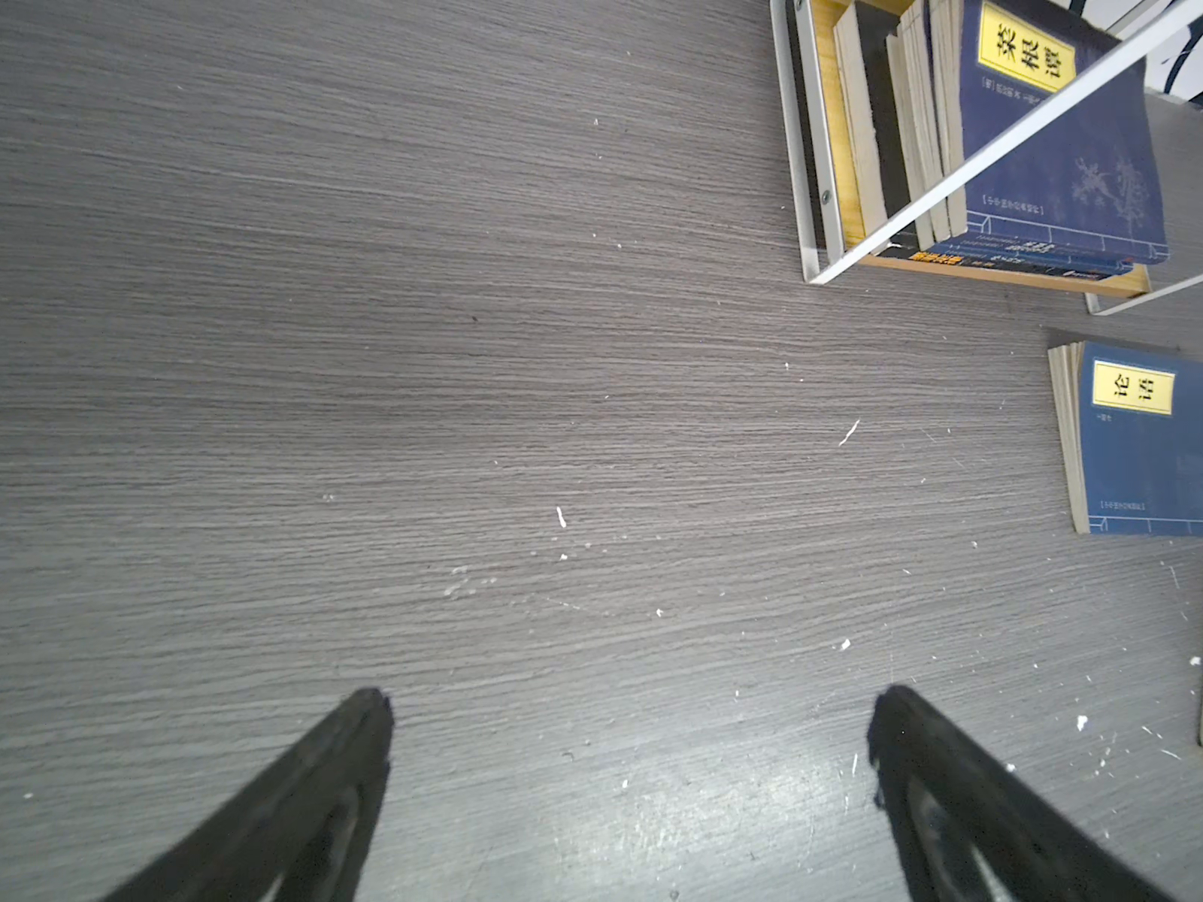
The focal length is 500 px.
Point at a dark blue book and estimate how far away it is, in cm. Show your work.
Pixel: (1144, 408)
Edges: (1143, 534), (1147, 352)
Apparent span = √((1147 − 1143)² + (534 − 352)²) = 182 px
Physical span ≈ 13.1 cm
Depth = focal length × physical span / apparent span = 500 × 13.1 / 182 = 36.0 cm
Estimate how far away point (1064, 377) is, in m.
0.377
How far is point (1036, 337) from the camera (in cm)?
38.9
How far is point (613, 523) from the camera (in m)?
0.254
